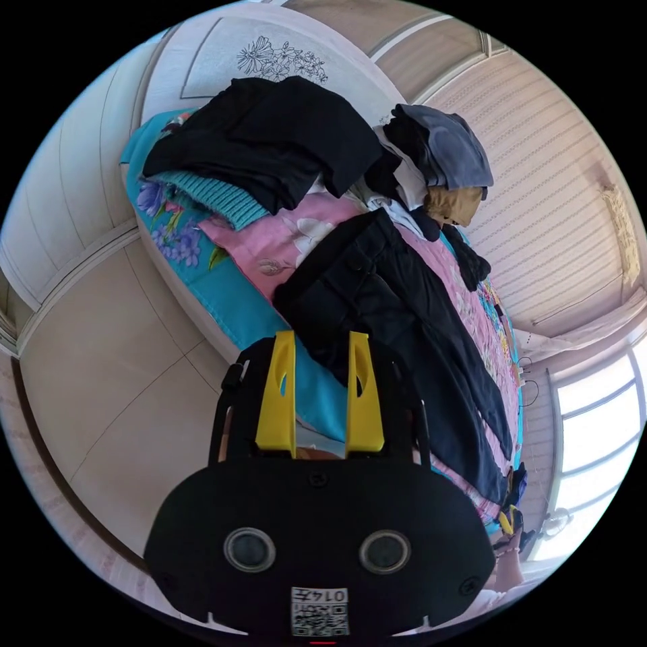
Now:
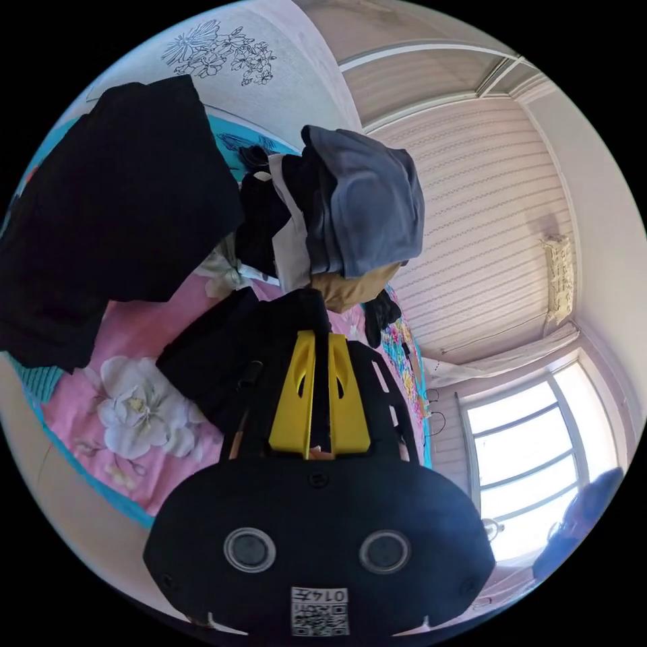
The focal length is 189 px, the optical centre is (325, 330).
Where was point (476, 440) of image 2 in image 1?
[564, 422]
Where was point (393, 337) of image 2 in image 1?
[485, 296]
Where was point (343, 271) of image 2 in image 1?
[447, 184]
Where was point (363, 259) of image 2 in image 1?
[457, 176]
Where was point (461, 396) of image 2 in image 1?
[552, 372]
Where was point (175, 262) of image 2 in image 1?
[352, 166]
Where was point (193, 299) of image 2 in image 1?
[348, 206]
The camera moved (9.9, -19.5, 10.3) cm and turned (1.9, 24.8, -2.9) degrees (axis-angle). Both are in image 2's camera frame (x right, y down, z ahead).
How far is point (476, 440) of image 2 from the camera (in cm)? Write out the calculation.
Match in image 1: (564, 422)
Lens distortion: too large to triangulate
Estimated depth ≈ 153.9 cm
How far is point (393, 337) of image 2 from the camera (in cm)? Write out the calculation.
Match in image 1: (485, 296)
Lens distortion: too large to triangulate
Estimated depth ≈ 119.5 cm
